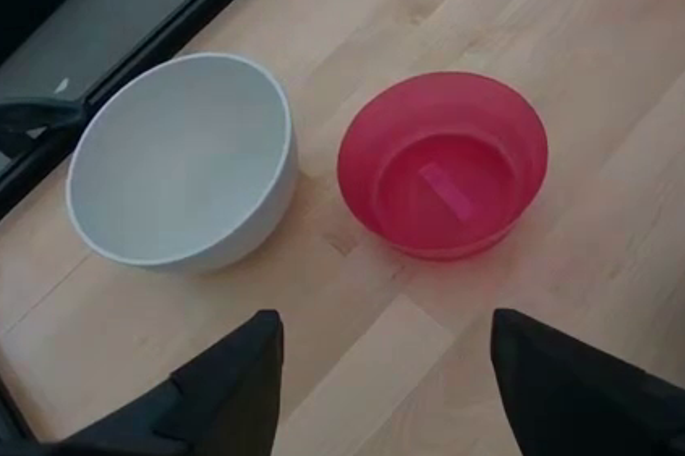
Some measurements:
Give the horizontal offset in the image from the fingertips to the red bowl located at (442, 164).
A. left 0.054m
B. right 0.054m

B

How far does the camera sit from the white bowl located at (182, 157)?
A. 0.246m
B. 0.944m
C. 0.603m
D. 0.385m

D

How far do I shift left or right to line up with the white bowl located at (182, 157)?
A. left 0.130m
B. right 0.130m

A

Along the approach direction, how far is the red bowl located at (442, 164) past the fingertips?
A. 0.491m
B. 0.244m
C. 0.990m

B

